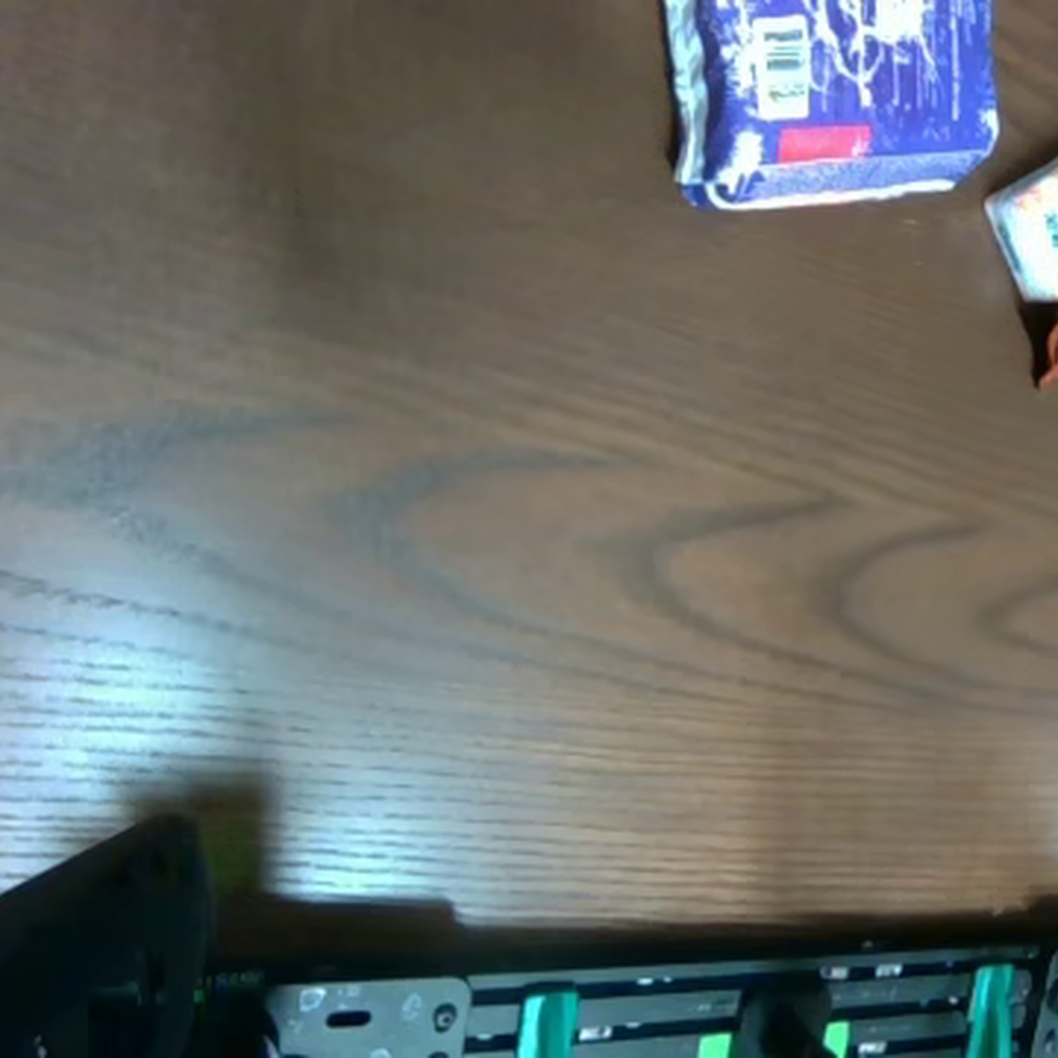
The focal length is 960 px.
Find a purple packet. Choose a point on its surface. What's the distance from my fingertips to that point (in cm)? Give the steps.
Where the fingertips would meet: at (648, 869), depth: about 9.5 cm
Purple packet: at (839, 101), depth: about 34.8 cm
Forward = object depth - fingertip depth = 34.8 - 9.5 = 25.3 cm
Right of the fingertips: about 6.7 cm
Down from the fingertips: about -19.1 cm
Straight-line distance = sqrt(forward^2 + right^2 + down^2) = sqrt(25.3^2 + 6.7^2 + (-19.1)^2) = 32.4 cm
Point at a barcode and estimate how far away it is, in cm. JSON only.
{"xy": [792, 60], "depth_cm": 33.9}
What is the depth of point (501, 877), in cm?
39.1
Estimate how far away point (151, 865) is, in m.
0.09
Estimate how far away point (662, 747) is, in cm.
41.5
